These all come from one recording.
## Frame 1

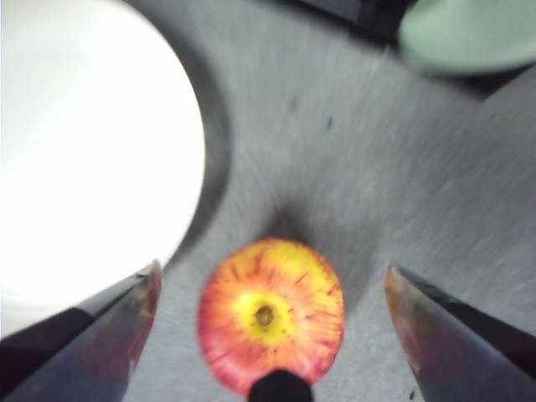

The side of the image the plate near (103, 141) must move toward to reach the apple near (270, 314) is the right.
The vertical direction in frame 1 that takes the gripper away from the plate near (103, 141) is down.
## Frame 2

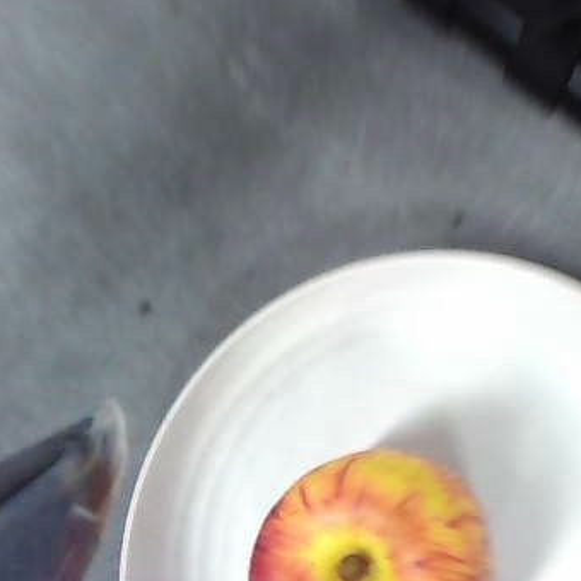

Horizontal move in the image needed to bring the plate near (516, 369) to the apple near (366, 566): left.
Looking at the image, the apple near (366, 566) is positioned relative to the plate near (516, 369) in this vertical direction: down.
